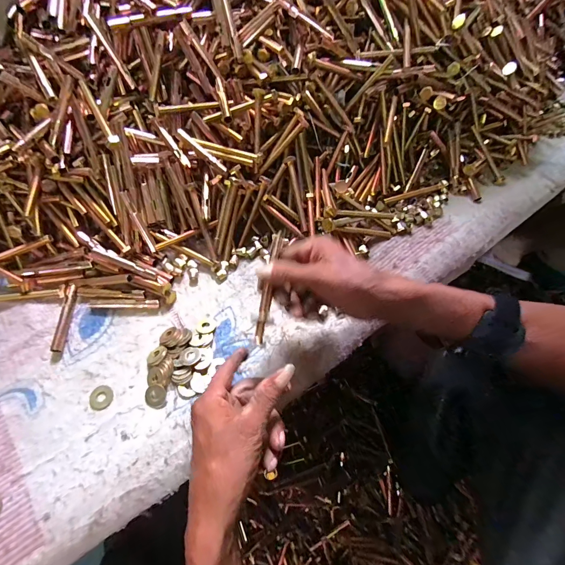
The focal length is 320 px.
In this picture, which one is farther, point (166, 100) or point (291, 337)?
point (166, 100)

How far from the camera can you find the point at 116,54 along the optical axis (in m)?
0.422

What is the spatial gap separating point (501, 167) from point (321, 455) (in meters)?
0.615

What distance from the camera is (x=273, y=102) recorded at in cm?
44.7

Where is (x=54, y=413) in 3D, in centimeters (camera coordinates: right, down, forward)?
(-24.9, 14.3, 35.8)

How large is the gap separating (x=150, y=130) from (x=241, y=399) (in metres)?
0.396

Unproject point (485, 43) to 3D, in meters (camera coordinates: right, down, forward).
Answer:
(0.312, -0.368, 0.493)

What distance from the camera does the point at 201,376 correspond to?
0.377 metres

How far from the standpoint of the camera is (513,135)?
0.512 metres

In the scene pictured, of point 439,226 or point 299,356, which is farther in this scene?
point 439,226

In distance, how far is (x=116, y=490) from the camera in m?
0.325

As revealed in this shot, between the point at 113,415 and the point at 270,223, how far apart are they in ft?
1.007

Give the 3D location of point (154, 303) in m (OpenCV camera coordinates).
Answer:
(-0.163, 0.027, 0.417)

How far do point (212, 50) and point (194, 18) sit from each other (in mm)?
42

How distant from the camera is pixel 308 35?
0.450 meters

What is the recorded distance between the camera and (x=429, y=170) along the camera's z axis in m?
0.534

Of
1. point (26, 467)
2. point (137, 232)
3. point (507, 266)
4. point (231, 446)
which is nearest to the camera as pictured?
point (231, 446)

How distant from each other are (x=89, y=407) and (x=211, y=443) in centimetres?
18.5

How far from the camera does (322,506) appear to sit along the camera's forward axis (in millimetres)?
624

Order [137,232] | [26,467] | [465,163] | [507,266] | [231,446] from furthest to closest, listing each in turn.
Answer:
[507,266]
[465,163]
[137,232]
[26,467]
[231,446]

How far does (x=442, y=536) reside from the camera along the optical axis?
0.662 metres

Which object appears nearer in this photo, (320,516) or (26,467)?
(26,467)

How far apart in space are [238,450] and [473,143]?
21.57 inches
